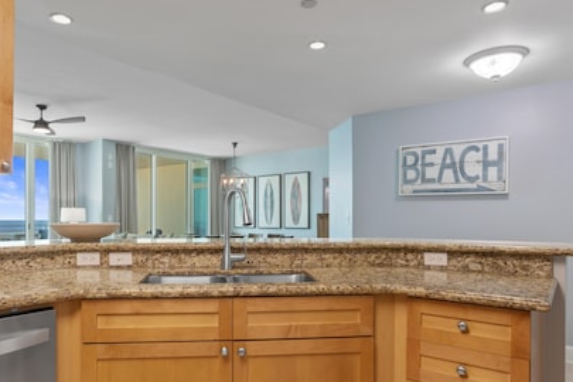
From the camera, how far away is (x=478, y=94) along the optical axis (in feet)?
13.5

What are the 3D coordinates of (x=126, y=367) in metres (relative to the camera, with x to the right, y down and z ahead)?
(-0.57, 0.62, 1.39)

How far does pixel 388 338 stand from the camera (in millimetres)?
1581

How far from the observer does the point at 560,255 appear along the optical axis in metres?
1.84

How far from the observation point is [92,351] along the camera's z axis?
138cm

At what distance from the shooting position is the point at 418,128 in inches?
175

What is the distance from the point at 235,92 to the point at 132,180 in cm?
425

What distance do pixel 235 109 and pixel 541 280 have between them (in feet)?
13.2

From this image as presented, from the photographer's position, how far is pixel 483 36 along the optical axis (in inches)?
112

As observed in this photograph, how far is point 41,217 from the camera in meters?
6.75

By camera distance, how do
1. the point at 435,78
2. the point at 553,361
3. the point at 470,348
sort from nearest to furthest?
the point at 470,348 → the point at 553,361 → the point at 435,78

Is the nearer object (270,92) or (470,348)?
(470,348)

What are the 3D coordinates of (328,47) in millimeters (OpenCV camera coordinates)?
(279, -982, 2992)

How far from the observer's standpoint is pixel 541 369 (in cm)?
171

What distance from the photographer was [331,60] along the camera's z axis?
323 centimetres

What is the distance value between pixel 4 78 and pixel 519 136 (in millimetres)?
3929

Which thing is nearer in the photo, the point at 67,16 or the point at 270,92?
the point at 67,16

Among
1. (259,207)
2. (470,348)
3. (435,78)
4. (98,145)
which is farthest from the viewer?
(259,207)

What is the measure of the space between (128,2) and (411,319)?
2162 mm

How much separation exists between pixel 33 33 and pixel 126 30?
819mm

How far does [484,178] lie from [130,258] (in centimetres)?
332

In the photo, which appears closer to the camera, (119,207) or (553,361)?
(553,361)

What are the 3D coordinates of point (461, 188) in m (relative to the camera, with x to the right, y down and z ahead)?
(1.66, -0.01, 4.14)
